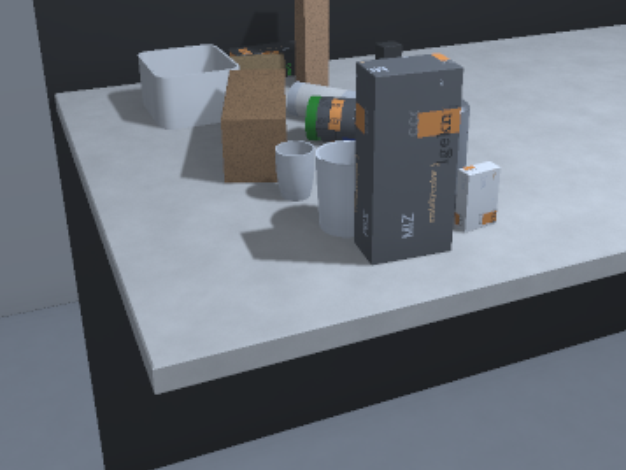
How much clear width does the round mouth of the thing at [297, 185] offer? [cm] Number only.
4.3

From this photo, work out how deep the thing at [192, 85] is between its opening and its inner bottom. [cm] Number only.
7.5

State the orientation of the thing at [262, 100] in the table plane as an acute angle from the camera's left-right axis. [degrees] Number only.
88

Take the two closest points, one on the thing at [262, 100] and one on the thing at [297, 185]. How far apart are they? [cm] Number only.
1.5

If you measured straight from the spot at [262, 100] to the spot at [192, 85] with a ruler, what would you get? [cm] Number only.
17.3

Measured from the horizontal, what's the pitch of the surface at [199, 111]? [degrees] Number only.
90

